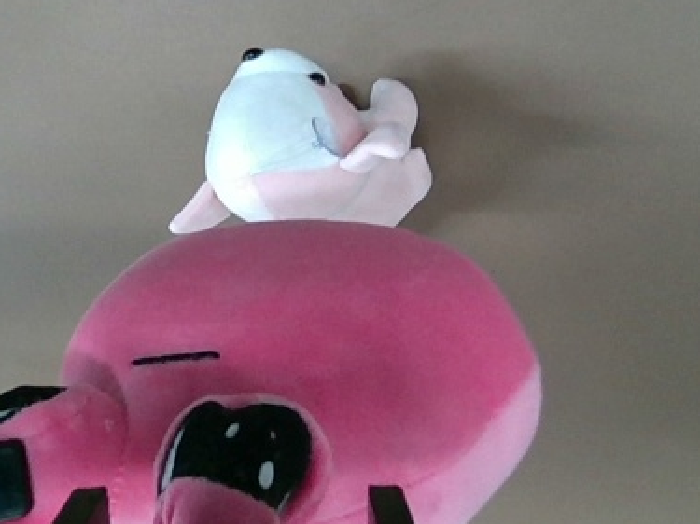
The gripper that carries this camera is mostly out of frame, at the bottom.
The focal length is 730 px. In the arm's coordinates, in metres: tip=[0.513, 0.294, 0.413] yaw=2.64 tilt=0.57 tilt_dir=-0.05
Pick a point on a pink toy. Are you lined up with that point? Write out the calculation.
Pink toy: pixel (266, 372)
Spot straight below the gripper: (237, 517)
Error right in the picture ≈ -0.016 m, after correcting for the viewing angle (in raw pixels, the point is right of the landing spot)
Error up in the picture ≈ 0.014 m
Picture right, in the arm's axes = (cos(yaw), sin(yaw)) = (cos(2.64), sin(2.64)) = (-0.877, 0.481)
Picture up, in the arm's axes = (-sin(yaw), cos(yaw)) = (-0.481, -0.877)
Move = error right * picture right + error up * picture up = -0.016 * (-0.877, 0.481) + 0.014 * (-0.481, -0.877) = (0.007, -0.020) m
Goal = tip + move = (0.513, 0.294) + (0.007, -0.020) = (0.520, 0.274) m
Length of the move = sqrt(0.007^2 + (-0.020)^2) = 0.021 m
Lined up (within 0.02 m)? 0.021 >= 0.02, so no
